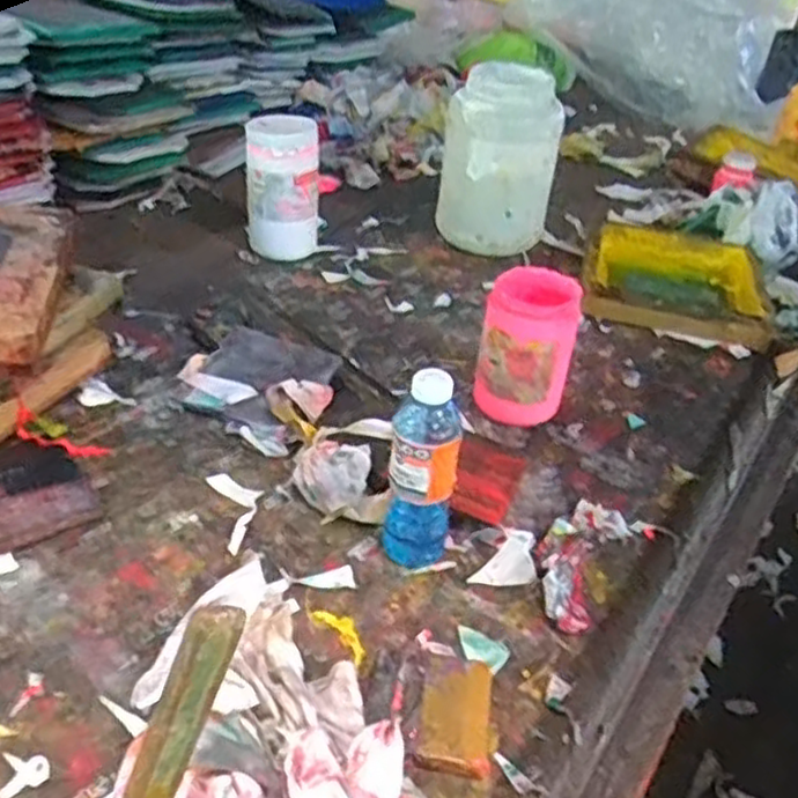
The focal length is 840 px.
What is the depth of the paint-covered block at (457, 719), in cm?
60.5
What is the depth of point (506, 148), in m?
1.14
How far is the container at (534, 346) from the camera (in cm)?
88.6
